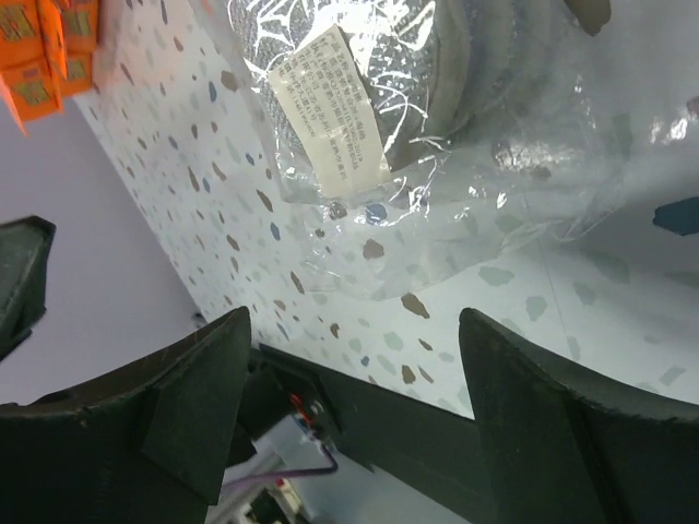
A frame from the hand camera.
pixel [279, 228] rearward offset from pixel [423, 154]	20.8 cm.
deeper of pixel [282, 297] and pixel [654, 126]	Pixel [282, 297].
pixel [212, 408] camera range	11.1 cm.
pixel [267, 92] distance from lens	12.8 cm.
